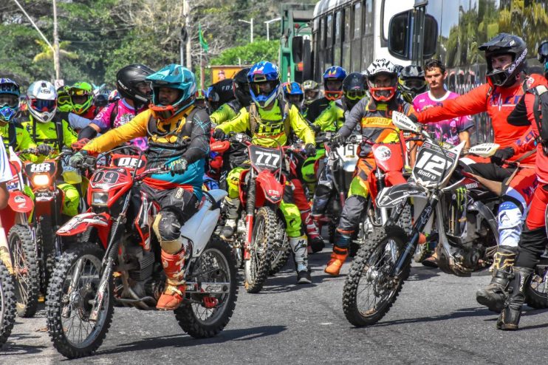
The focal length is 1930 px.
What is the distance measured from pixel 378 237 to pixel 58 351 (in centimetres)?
281

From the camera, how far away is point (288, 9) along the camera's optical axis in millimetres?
47181

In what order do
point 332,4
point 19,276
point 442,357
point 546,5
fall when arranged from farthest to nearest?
point 332,4, point 546,5, point 19,276, point 442,357

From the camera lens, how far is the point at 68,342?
11146 millimetres

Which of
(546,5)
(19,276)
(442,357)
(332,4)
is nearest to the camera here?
(442,357)

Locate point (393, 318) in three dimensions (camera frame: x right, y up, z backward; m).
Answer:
(0.87, -0.99, -14.12)

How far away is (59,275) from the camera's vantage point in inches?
432

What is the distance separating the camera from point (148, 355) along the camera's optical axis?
11802 mm

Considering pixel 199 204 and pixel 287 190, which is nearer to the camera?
pixel 199 204

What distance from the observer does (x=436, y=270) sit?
64.2ft

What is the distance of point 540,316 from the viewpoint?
45.8 feet

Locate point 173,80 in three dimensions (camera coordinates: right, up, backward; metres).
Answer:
(-0.67, 0.68, -12.92)

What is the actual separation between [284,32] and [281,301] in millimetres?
31894

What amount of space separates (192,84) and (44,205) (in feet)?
10.8

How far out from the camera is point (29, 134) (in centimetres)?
1829

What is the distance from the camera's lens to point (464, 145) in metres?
13.3

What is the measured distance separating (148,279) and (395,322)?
7.46 ft

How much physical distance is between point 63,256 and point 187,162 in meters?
1.34

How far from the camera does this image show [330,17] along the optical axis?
37.3 m

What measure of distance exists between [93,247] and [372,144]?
6.78 m

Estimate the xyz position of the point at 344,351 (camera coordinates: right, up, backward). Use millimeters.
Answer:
(435, -1040, -11888)

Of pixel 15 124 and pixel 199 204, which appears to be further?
pixel 15 124

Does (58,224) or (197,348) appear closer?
(197,348)
